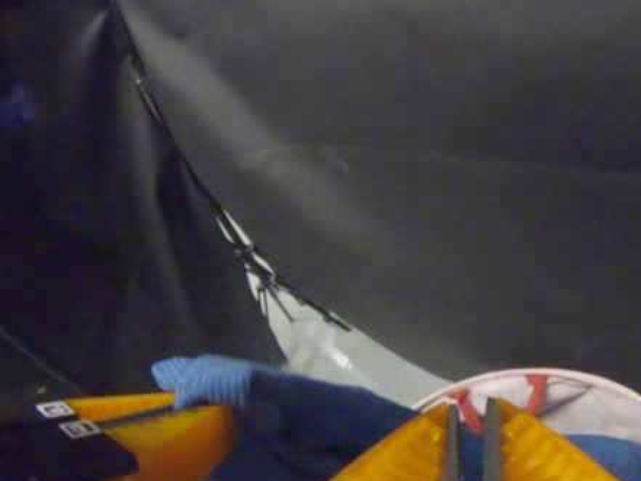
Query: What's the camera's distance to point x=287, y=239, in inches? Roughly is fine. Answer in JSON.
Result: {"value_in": 33}
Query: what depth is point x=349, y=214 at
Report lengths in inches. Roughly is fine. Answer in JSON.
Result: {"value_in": 27}
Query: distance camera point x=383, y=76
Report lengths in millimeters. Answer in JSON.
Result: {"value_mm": 470}
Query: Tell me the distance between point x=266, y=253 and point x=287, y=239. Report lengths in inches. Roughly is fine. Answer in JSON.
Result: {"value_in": 5}
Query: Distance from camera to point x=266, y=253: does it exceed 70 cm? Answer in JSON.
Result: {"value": true}
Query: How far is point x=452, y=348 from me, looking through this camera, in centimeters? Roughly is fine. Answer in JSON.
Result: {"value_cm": 81}
